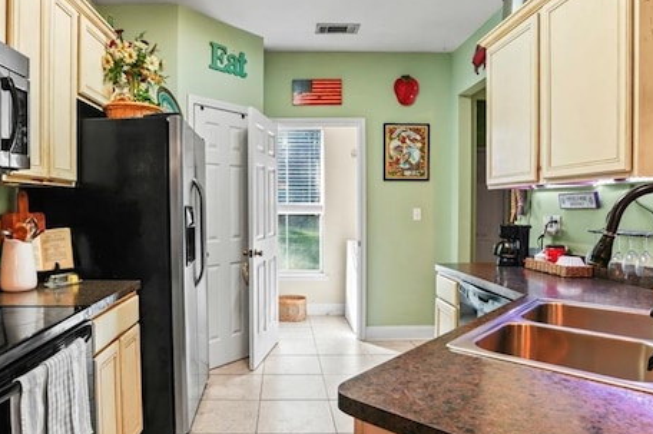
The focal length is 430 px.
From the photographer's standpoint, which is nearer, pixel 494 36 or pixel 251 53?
pixel 494 36

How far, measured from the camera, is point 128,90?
2476mm

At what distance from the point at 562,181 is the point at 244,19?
8.31 ft

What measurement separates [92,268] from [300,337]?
2480mm

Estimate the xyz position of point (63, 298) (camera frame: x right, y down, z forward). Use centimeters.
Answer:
(-109, 34, 167)

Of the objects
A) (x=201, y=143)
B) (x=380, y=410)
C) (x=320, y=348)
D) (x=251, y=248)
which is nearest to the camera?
(x=380, y=410)

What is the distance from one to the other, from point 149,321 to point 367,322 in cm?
255

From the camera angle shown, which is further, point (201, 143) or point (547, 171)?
point (201, 143)

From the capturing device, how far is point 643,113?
68.3 inches

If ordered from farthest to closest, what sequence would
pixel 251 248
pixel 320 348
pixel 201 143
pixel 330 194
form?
pixel 330 194, pixel 320 348, pixel 251 248, pixel 201 143

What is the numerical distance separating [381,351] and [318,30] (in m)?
2.84

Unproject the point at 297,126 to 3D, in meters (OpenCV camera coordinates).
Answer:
(-0.30, -0.88, 4.19)

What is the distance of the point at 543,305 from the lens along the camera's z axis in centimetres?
172

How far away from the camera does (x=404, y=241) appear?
4310 millimetres

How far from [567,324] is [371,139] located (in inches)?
111

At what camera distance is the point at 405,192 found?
4294 mm

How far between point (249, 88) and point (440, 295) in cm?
228

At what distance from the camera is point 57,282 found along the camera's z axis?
1.96m

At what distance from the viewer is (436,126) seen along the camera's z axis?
14.1ft

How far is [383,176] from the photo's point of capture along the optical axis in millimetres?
4263

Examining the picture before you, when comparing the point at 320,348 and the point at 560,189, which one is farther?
the point at 320,348

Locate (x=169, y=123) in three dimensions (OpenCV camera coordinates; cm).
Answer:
(-81, -48, 213)

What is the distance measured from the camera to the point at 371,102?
13.9 feet
